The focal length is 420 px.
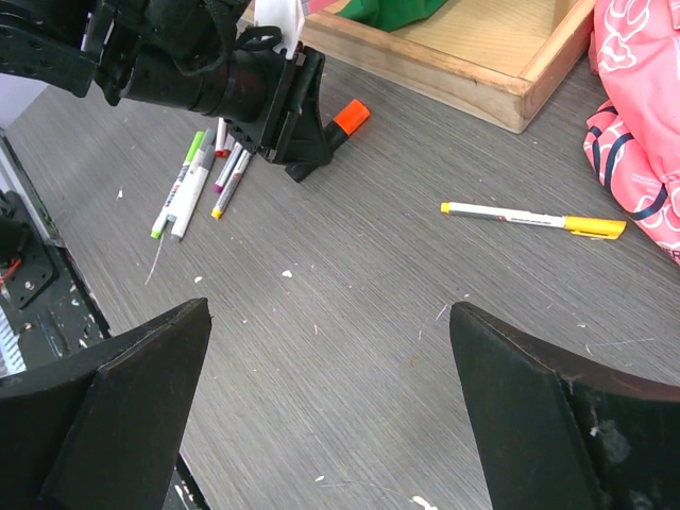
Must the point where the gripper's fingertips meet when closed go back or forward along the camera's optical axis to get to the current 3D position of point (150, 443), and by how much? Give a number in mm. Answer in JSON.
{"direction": "back", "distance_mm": 46}

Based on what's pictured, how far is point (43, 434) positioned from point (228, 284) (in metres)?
0.374

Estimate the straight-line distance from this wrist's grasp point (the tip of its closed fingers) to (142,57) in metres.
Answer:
0.224

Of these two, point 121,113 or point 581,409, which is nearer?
point 581,409

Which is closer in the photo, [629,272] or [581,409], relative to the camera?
[581,409]

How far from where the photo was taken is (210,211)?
0.474 meters

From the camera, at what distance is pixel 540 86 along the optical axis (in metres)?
0.344

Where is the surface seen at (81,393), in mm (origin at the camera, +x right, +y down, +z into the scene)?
(-46, 24, 75)

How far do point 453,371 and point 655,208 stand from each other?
0.611ft

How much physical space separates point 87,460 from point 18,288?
1.900 ft

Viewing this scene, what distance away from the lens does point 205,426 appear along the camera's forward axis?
391 mm

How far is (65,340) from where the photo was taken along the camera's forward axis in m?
0.486

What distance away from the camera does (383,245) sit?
0.389 m

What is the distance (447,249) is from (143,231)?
1.169ft

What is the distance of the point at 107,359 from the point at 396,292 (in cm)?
29.9

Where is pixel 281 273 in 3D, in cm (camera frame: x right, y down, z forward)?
(-5.3, 1.4, 41.6)

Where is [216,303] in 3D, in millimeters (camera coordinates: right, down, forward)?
(-122, 45, 432)

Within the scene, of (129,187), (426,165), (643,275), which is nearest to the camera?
(643,275)

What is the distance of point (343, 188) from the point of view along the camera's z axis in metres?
0.424

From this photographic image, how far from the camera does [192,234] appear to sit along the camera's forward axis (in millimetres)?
472

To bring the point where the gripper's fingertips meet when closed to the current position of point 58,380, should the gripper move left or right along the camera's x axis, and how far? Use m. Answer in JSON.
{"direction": "left", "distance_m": 0.048}

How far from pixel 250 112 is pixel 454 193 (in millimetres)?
193

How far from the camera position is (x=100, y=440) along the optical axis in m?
0.081

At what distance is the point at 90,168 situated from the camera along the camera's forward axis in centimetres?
57.5

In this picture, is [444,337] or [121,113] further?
[121,113]

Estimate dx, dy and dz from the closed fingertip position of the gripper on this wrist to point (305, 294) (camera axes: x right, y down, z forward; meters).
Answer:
(-0.025, 0.016, 0.251)

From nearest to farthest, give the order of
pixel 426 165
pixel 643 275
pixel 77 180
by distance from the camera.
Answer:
1. pixel 643 275
2. pixel 426 165
3. pixel 77 180
